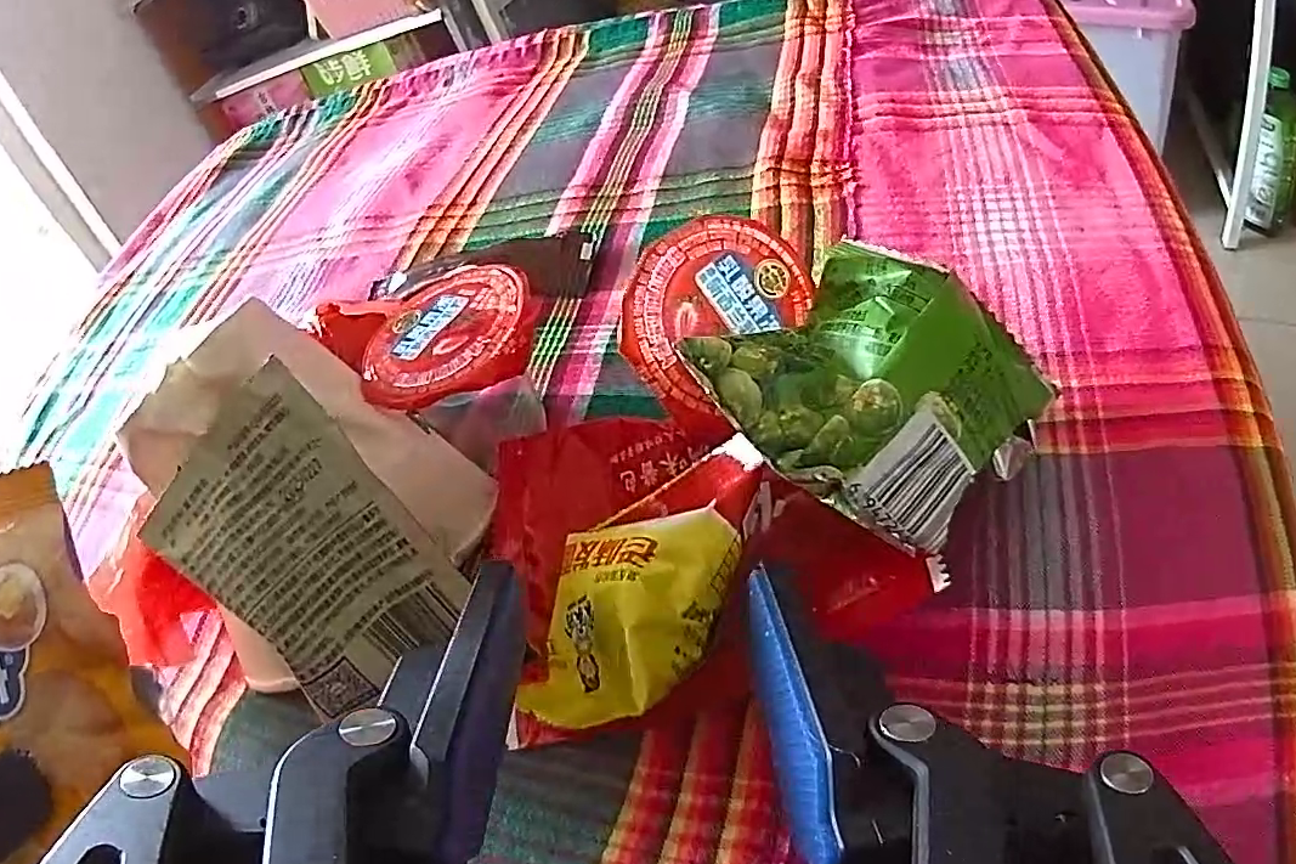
Q1. Tell me if the yellow wrapper at pixel <643, 588> is wider than 5 centimetres. Write 1 for yes and 0 for no.
A1. 0

Q2. Estimate the distance between the camera and the red foil lid at pixel <460, 336>. A rough figure will do. Use a full sentence.
A2. The depth of the red foil lid at pixel <460, 336> is 17 centimetres.

